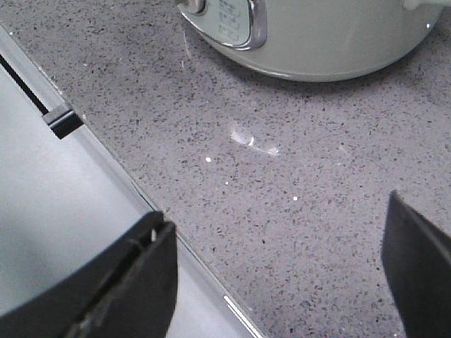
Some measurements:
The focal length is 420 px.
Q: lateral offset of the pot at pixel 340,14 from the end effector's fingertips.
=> 4.2 cm to the right.
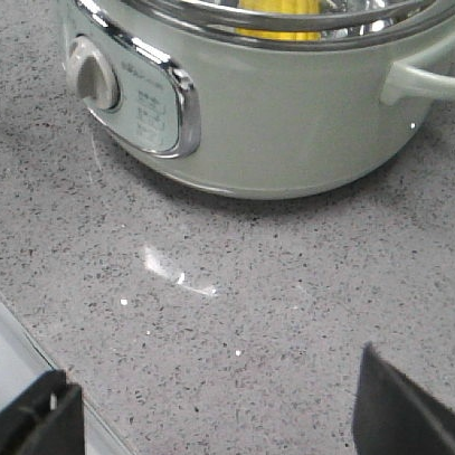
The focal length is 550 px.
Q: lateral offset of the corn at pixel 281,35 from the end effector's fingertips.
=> 2.9 cm to the right.
